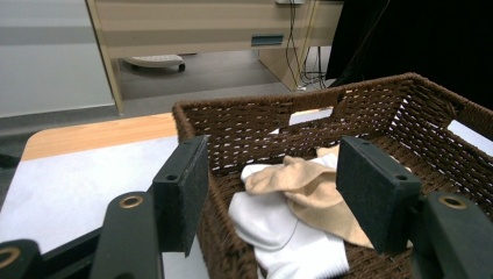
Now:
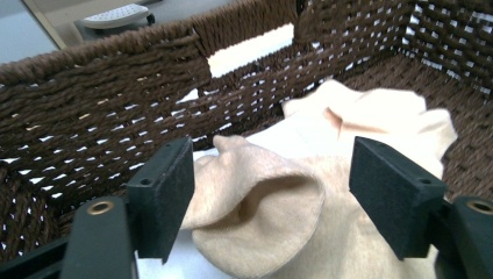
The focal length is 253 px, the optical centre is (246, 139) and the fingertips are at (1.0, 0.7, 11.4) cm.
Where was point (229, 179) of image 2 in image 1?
[301, 174]
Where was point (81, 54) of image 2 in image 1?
[246, 100]
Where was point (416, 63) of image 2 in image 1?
[396, 142]
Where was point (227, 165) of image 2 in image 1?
[298, 168]
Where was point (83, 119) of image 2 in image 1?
[227, 130]
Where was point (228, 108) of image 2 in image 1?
[289, 143]
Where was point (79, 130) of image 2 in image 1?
[222, 135]
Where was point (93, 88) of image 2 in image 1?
[239, 116]
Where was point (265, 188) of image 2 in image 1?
[322, 178]
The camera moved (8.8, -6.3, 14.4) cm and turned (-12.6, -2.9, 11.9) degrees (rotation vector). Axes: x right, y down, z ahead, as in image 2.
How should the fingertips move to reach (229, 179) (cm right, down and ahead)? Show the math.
Same point in image 1: (301, 174)
Lens distortion: small
Corrected for the turn = (301, 174) rotated by (12.6, 2.9, -11.9) degrees = (315, 105)
Disparity in x = 315 − 229 = 86 px
Pixels from centre = 315 − 246 = 69 px
Depth = (focal length × move right − pixels from centre × move ahead) ÷ disparity = (253 × 8.8 − 69 × 14.4) ÷ 86 = (2226.4 − 993.6) ÷ 86 = 1232.8 ÷ 86 = 14.3 cm
Right of the camera = (x − centre x) × depth ÷ focal length = (229 − 246) × 14.3 ÷ 253 = -1.0 cm
Down from the camera = (y − centre y) × depth ÷ focal length = (179 − 139) × 14.3 ÷ 253 = 2.3 cm
Offset = (right, down, depth) − fingertips = (-1.0, 2.3, 14.3) − (1.0, 0.7, 11.4) = (-2.0, 1.6, 2.9) cm
Between the fingers? no
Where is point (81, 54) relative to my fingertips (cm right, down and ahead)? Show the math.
Same point in image 1: (246, 100)
Lens distortion: small
Corrected for the turn = (246, 100) rotated by (12.6, 2.9, -11.9) degrees = (245, 40)
Disparity in x = 245 − 81 = 164 px
Pixels from centre = 245 − 246 = -1 px
Depth = (focal length × move right − pixels from centre × move ahead) ÷ disparity = (253 × 8.8 − (-1) × 14.4) ÷ 164 = (2226.4 − (-14.4)) ÷ 164 = 2240.8 ÷ 164 = 13.7 cm
Right of the camera = (x − centre x) × depth ÷ focal length = (81 − 246) × 13.7 ÷ 253 = -8.9 cm
Down from the camera = (y − centre y) × depth ÷ focal length = (54 − 139) × 13.7 ÷ 253 = -4.6 cm
Offset = (right, down, depth) − fingertips = (-8.9, -4.6, 13.7) − (1.0, 0.7, 11.4) = (-9.9, -5.3, 2.3) cm
Between the fingers? no
